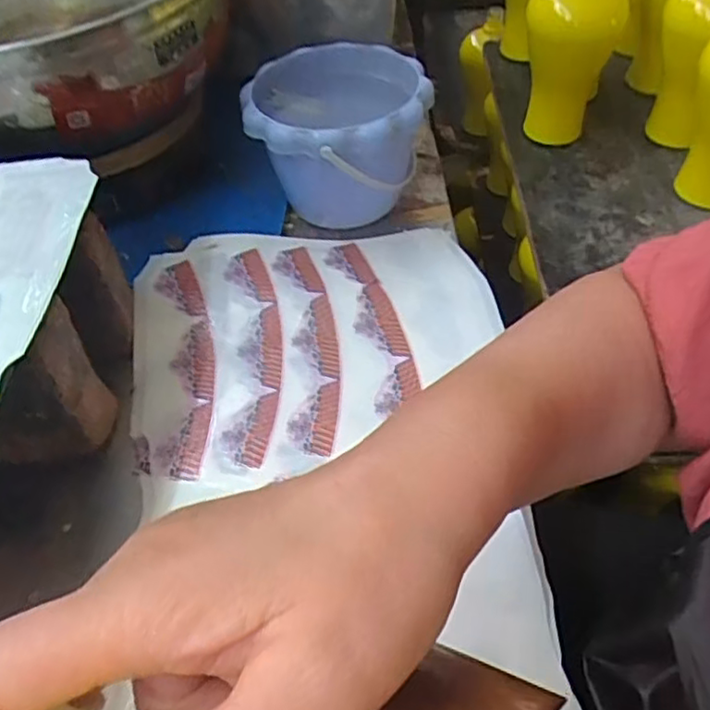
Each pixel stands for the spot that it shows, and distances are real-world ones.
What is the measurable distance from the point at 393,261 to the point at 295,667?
45.5cm

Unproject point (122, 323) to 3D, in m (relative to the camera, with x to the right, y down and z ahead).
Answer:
(-0.172, -0.024, 0.484)

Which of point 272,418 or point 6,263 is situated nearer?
point 6,263

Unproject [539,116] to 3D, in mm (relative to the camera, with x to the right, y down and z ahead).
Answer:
(255, -330, 902)

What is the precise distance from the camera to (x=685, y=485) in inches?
12.62

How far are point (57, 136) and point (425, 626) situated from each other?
1.535 feet

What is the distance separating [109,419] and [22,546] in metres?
0.10

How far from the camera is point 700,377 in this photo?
27.7 centimetres

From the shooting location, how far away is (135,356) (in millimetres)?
507

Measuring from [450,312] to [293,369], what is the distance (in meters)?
0.13

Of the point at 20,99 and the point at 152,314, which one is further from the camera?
the point at 152,314

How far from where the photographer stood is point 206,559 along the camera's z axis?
153 millimetres

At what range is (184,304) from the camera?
536 mm

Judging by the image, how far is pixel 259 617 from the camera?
14.4 cm

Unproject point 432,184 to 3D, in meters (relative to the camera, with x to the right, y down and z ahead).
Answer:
(0.076, -0.167, 0.641)

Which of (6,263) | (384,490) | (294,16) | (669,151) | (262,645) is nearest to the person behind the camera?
(262,645)

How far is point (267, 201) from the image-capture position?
1.956 ft

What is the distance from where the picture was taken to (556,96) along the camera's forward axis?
0.86 meters

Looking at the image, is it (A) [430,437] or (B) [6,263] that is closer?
(A) [430,437]

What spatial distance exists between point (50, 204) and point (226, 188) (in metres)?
0.21

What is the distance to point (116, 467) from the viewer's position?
0.45 metres

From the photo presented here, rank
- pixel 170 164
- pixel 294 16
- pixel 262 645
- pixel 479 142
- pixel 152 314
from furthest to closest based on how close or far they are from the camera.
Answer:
pixel 479 142 → pixel 294 16 → pixel 170 164 → pixel 152 314 → pixel 262 645

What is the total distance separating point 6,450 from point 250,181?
0.31m
